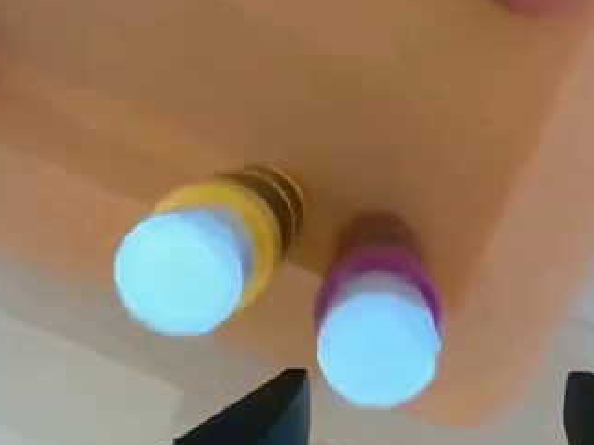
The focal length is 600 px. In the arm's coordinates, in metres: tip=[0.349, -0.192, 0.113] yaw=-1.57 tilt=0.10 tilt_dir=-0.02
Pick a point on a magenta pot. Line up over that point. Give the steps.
Magenta pot: at (379, 327)
Where the gripper would land: (436, 351)
Gap right in the image ≈ -0.013 m
Gap up in the image ≈ 0.006 m
Image right, in the arm's axes = (cos(yaw), sin(yaw)) = (cos(-1.57), sin(-1.57)) = (0.001, -1.000)
Image up, in the arm's axes = (-sin(yaw), cos(yaw)) = (1.000, 0.001)
Move = gap right × image right + gap up × image up = -0.013 × (0.001, -1.000) + 0.006 × (1.000, 0.001) = (0.006, 0.013) m
Goal = tip + move = (0.349, -0.192) + (0.006, 0.013) = (0.355, -0.179) m
Length of the move = √(0.006² + 0.013²) = 0.014 m
Lined up to begin with (within 0.02 m)? 0.014 < 0.02, so yes
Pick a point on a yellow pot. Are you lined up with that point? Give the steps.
Yellow pot: at (198, 263)
Where the gripper would land: (436, 351)
Gap right in the image ≈ -0.051 m
Gap up in the image ≈ 0.020 m
Image right, in the arm's axes = (cos(yaw), sin(yaw)) = (cos(-1.57), sin(-1.57)) = (0.001, -1.000)
Image up, in the arm's axes = (-sin(yaw), cos(yaw)) = (1.000, 0.001)
Move = gap right × image right + gap up × image up = -0.051 × (0.001, -1.000) + 0.020 × (1.000, 0.001) = (0.020, 0.051) m
Goal = tip + move = (0.349, -0.192) + (0.020, 0.051) = (0.369, -0.141) m
Length of the move = √(0.020² + 0.051²) = 0.055 m
Lined up (within 0.02 m)? 0.055 ≥ 0.02, so no
